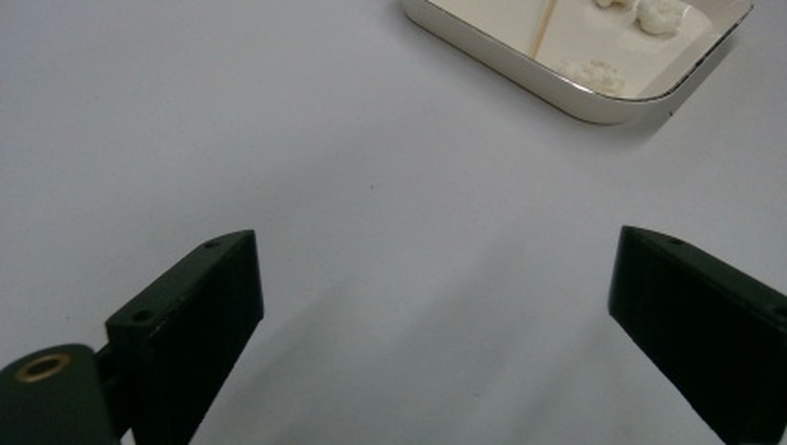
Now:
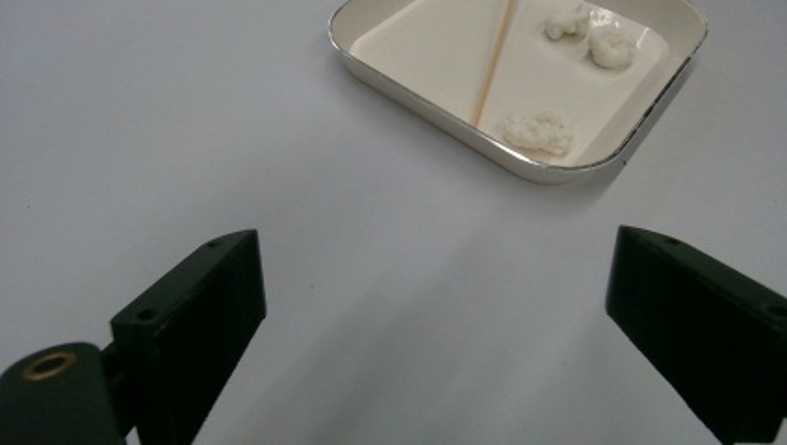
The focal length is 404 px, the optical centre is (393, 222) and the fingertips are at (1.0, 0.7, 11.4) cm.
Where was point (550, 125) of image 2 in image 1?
[604, 68]
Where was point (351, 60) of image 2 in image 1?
[414, 1]
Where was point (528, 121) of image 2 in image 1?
[583, 63]
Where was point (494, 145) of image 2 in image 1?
[553, 76]
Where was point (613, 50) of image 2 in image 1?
[661, 17]
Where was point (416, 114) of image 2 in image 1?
[473, 53]
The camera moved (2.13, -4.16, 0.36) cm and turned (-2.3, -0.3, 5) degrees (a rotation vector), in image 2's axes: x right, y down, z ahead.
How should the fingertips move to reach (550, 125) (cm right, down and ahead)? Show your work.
Same point in image 1: (604, 68)
Lens distortion: small
With the camera's turn undone = (604, 68) rotated by (2.3, 0.3, -5) degrees = (595, 30)
Shift in y = 30 - 125 = -95 px
Pixels from centre = 30 - 222 = -192 px
Depth = (focal length * move down - pixels from centre * move ahead) / shift = (404 * (-4.16) - (-192) * 0.36) / (-95) = (-1680.64 - (-69.12)) / (-95) = -1611.52 / (-95) = 17.0 cm
Right of the camera = (x - centre x) * depth / focal length = (550 - 393) * 17.0 / 404 = 6.6 cm
Down from the camera = (y - centre y) * depth / focal length = (125 - 222) * 17.0 / 404 = -4.1 cm
Offset = (right, down, depth) - fingertips = (6.6, -4.1, 17.0) - (1.0, 0.7, 11.4) = (5.6, -4.8, 5.6) cm
Between the fingers? no
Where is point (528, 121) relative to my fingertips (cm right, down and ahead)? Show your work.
Same point in image 1: (583, 63)
Lens distortion: small
With the camera's turn undone = (583, 63) rotated by (2.3, 0.3, -5) degrees = (573, 27)
Shift in y = 27 - 121 = -94 px
Pixels from centre = 27 - 222 = -195 px
Depth = (focal length * move down - pixels from centre * move ahead) / shift = (404 * (-4.16) - (-195) * 0.36) / (-94) = (-1680.64 - (-70.2)) / (-94) = -1610.44 / (-94) = 17.1 cm
Right of the camera = (x - centre x) * depth / focal length = (528 - 393) * 17.1 / 404 = 5.7 cm
Down from the camera = (y - centre y) * depth / focal length = (121 - 222) * 17.1 / 404 = -4.3 cm
Offset = (right, down, depth) - fingertips = (5.7, -4.3, 17.1) - (1.0, 0.7, 11.4) = (4.7, -5.0, 5.7) cm
Between the fingers? no
